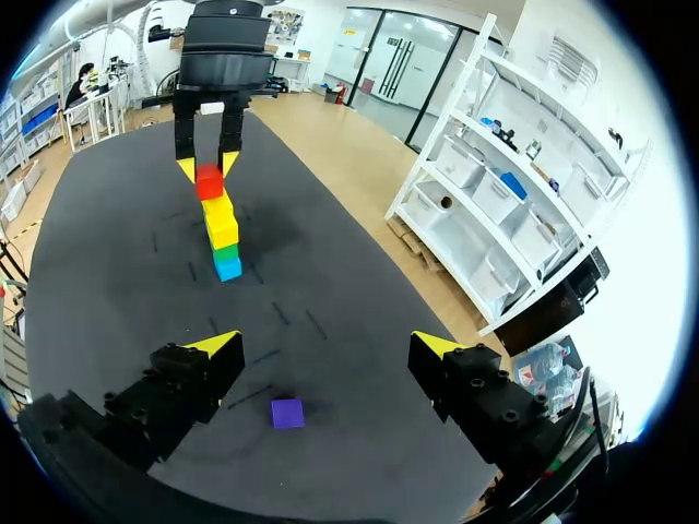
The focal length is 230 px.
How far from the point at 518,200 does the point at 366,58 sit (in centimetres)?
334.7

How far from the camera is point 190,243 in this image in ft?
0.976

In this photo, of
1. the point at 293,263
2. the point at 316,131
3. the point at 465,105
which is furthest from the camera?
the point at 316,131

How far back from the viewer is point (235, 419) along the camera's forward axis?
0.596ft

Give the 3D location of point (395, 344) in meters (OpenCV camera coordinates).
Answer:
(0.086, 0.126, 0.299)

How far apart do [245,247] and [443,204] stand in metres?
1.277

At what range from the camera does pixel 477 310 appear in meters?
1.410

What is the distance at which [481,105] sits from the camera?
117.0cm

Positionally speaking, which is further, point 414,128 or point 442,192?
point 414,128

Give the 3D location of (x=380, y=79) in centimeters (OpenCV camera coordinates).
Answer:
(70.6, -270.8, 275.3)

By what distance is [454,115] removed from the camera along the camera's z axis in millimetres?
1033

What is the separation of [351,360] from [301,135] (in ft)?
7.957

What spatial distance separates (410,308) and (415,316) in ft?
0.050

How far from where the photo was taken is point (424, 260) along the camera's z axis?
5.119 feet

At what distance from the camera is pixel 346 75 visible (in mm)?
3091

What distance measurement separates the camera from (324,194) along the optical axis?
46.1cm

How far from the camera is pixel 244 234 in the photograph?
0.340 meters

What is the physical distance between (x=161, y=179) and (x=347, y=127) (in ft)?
9.488

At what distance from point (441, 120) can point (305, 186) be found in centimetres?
114.8

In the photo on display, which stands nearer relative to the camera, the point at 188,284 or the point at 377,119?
the point at 188,284

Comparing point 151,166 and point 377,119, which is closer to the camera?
point 151,166

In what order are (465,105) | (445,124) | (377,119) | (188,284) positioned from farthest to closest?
1. (377,119)
2. (465,105)
3. (445,124)
4. (188,284)

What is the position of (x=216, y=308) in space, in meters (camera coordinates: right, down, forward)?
(-0.147, 0.067, 0.256)
